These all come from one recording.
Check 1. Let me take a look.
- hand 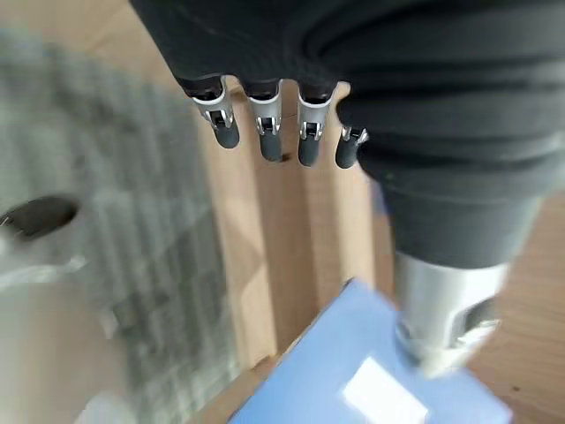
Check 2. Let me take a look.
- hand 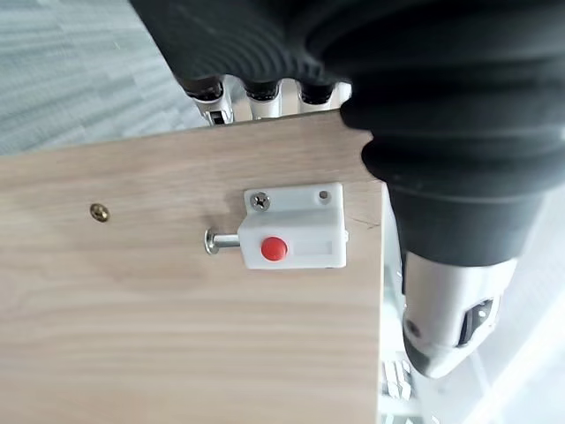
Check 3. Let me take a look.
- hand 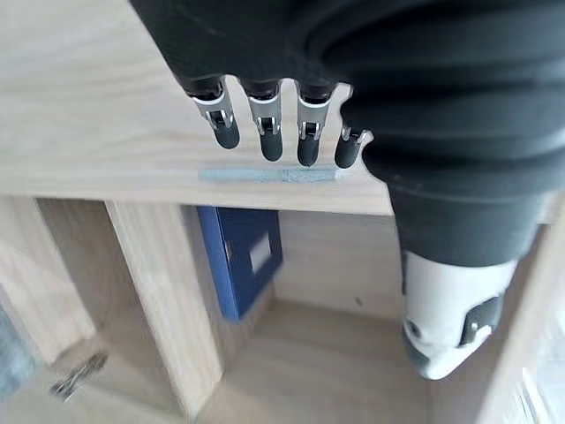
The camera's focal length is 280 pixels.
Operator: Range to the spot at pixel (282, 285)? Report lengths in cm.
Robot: 70.1 cm
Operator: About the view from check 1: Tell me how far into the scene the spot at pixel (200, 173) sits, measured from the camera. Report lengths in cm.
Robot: 76.7 cm
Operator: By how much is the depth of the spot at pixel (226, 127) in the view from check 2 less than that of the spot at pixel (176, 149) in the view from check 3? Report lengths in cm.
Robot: 13.2 cm
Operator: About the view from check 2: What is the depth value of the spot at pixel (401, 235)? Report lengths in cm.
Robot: 7.6 cm
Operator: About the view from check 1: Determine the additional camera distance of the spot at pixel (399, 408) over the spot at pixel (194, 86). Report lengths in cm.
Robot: 20.6 cm
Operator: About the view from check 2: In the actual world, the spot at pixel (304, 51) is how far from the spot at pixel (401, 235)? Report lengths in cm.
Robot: 5.1 cm
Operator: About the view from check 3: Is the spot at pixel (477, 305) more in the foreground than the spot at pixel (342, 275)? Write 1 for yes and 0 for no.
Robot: 1
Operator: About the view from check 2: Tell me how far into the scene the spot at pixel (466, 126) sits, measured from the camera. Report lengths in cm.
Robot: 4.7 cm
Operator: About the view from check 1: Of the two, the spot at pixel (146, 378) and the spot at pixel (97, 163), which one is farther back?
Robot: the spot at pixel (146, 378)
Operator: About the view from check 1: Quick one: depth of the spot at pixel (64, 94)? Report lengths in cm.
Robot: 55.1 cm
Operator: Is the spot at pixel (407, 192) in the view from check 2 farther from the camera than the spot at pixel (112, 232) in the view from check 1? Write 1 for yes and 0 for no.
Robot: 0
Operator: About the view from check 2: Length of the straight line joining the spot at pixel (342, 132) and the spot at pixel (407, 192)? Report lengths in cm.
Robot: 6.4 cm
